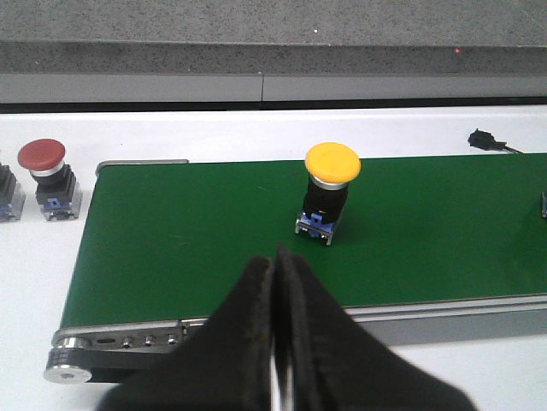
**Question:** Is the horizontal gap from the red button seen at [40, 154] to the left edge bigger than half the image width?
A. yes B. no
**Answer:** B. no

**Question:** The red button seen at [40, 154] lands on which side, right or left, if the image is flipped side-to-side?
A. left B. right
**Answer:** B. right

